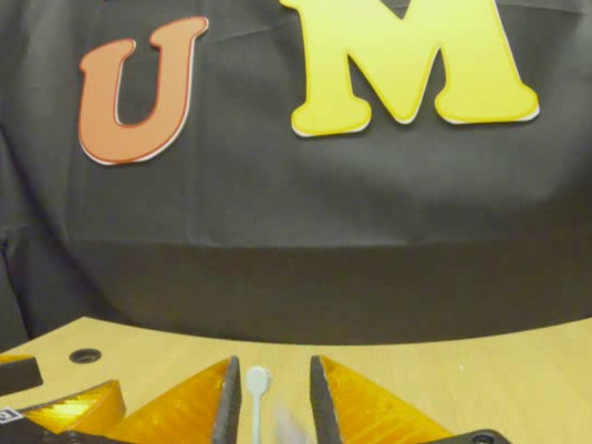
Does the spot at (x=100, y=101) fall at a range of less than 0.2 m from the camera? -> no
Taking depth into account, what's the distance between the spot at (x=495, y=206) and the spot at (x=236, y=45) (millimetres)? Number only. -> 471
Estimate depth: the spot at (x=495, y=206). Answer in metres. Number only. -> 0.410
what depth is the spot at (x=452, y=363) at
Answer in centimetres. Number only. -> 42.0
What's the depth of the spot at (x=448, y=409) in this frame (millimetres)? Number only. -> 320
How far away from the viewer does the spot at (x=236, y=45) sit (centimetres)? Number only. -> 49.4
